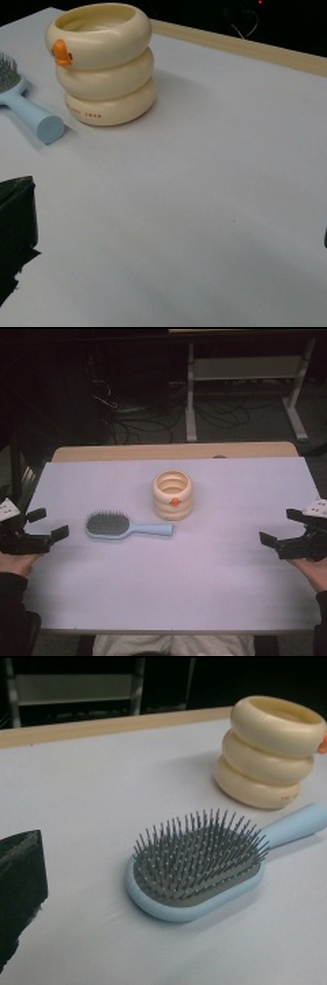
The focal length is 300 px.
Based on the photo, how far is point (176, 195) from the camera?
9.74 inches

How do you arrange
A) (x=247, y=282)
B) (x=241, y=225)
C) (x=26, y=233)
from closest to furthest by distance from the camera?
1. (x=26, y=233)
2. (x=247, y=282)
3. (x=241, y=225)

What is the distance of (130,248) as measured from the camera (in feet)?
0.703

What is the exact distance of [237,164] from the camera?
26.9cm

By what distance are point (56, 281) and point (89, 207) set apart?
0.207 ft

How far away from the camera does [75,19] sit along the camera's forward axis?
0.301 metres

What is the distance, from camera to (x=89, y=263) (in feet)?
0.682

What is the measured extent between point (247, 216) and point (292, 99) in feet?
0.561

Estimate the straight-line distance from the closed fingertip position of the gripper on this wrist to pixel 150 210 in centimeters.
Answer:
13.0

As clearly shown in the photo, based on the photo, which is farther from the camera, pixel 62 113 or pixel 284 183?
pixel 62 113

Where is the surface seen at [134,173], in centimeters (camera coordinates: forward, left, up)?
(26.8, 2.7, -0.9)

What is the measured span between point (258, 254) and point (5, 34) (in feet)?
1.868

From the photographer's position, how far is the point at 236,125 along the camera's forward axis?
30.8 centimetres

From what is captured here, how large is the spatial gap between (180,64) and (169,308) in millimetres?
320

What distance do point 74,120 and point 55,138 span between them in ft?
0.121

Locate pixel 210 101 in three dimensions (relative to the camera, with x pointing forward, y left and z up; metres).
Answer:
(0.341, -0.053, 0.071)

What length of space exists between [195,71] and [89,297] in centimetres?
30.4

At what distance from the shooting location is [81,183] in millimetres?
262

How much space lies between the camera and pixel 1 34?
53.8 cm

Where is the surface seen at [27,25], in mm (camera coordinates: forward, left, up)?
(563, 265, 270)

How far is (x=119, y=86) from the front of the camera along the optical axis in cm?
28.0

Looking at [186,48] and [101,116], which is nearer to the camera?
[101,116]

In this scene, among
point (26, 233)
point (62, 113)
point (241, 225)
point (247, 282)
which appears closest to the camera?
point (26, 233)

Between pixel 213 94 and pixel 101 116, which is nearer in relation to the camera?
pixel 101 116

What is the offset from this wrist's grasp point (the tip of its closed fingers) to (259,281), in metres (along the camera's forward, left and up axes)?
(0.081, -0.058, -0.070)

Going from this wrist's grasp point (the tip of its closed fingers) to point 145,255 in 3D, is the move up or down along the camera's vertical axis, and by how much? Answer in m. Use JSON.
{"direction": "down", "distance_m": 0.059}

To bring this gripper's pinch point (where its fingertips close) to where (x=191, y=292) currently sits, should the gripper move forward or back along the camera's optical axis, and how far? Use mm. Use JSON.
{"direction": "forward", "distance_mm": 78}
